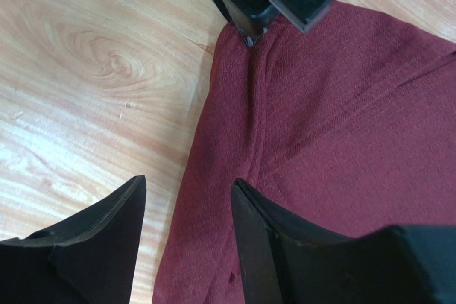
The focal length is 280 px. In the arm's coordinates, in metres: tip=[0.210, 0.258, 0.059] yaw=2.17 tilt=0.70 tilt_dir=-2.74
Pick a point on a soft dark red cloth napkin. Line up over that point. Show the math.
Soft dark red cloth napkin: pixel (331, 124)
Spot straight below the gripper: (177, 164)
Gap right in the image ≈ 0.112 m
Gap up in the image ≈ 0.025 m
Image right, in the arm's axes = (cos(yaw), sin(yaw)) = (cos(2.17), sin(2.17)) = (-0.564, 0.826)
Image up, in the arm's axes = (-sin(yaw), cos(yaw)) = (-0.826, -0.564)
Move = gap right × image right + gap up × image up = 0.112 × (-0.564, 0.826) + 0.025 × (-0.826, -0.564) = (-0.084, 0.078) m
New position = tip + move = (0.210, 0.258) + (-0.084, 0.078) = (0.126, 0.336) m
Distance to move = √((-0.084)² + 0.078²) = 0.115 m
Lined up before moving (within 0.02 m)? 0.115 ≥ 0.02, so no
